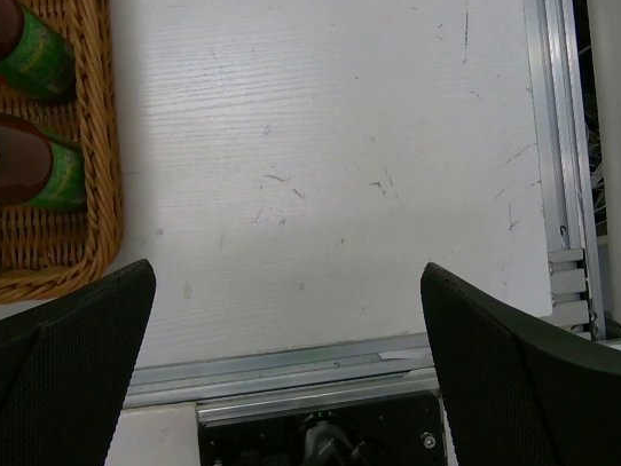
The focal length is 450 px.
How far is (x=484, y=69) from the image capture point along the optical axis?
0.382 meters

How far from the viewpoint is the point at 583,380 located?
0.210 feet

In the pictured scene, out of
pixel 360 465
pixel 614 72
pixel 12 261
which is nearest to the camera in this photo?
pixel 360 465

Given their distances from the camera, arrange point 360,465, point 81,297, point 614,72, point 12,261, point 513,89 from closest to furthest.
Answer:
point 81,297
point 360,465
point 12,261
point 513,89
point 614,72

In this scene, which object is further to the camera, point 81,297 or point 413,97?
point 413,97

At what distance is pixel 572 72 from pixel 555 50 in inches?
1.11

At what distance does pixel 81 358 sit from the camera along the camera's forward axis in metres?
0.102

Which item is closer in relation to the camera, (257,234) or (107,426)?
(107,426)

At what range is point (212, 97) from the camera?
0.358 meters

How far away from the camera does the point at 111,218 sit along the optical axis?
0.998 feet

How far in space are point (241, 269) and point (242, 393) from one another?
0.336 ft

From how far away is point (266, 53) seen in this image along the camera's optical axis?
36.2 cm

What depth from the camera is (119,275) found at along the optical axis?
0.126 meters

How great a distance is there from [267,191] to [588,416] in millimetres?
317

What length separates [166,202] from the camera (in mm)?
357

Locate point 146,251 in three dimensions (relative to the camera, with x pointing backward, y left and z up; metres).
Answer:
(-0.357, 0.131, -0.015)

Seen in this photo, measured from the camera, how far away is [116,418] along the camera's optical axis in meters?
0.122

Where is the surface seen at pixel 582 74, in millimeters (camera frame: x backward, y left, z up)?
(-438, -269, 156)

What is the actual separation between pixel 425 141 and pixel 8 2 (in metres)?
0.304

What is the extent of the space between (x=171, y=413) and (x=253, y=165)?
0.686 feet

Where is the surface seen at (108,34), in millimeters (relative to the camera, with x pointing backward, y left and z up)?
(-342, 158, 155)

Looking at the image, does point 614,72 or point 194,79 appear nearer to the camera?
point 194,79

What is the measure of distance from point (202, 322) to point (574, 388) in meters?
0.327
